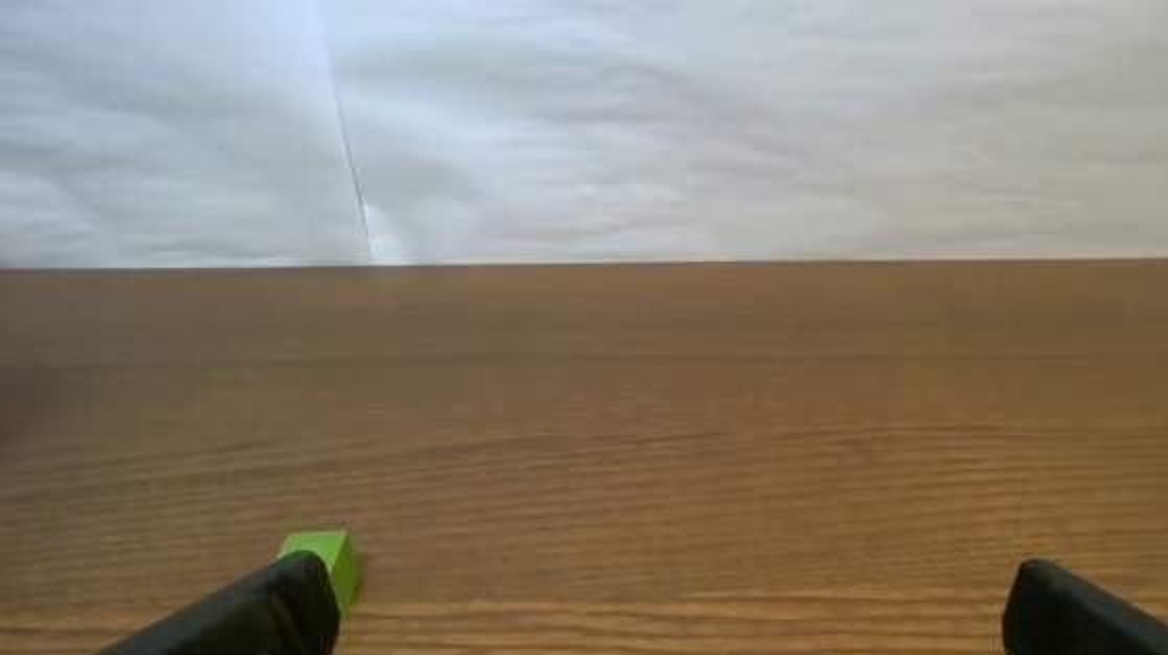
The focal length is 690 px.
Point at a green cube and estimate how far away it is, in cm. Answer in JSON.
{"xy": [338, 540], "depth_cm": 30.3}
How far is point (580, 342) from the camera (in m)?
0.51
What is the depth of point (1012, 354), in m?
0.49
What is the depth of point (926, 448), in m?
0.40
